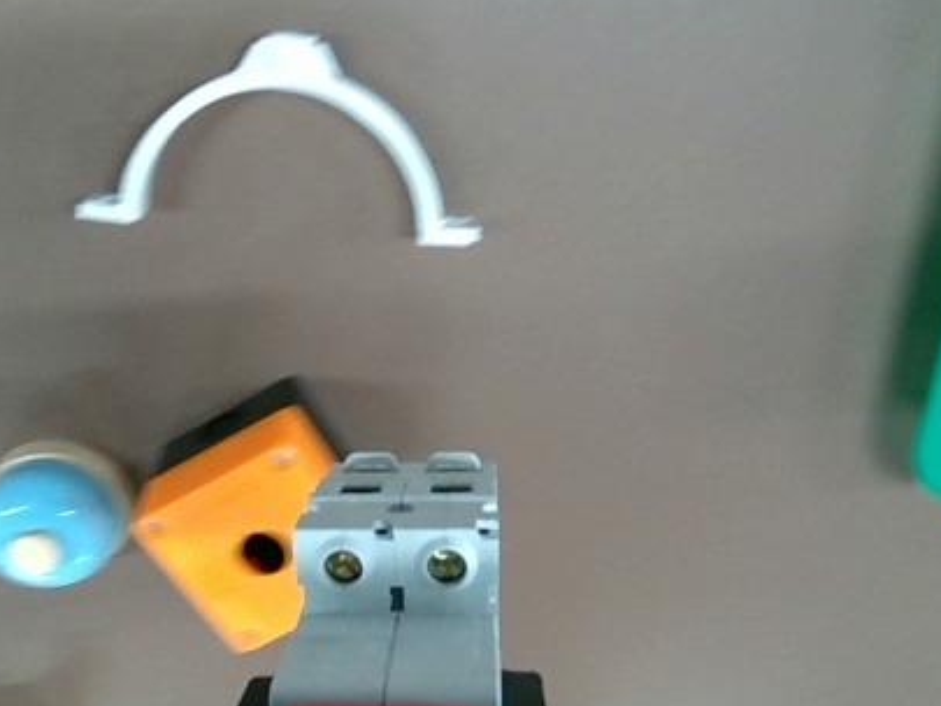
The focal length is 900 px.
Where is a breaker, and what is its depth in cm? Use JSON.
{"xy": [386, 693], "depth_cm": 13.8}
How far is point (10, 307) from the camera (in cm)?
36.9
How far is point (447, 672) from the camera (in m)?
0.142
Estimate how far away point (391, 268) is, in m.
0.380
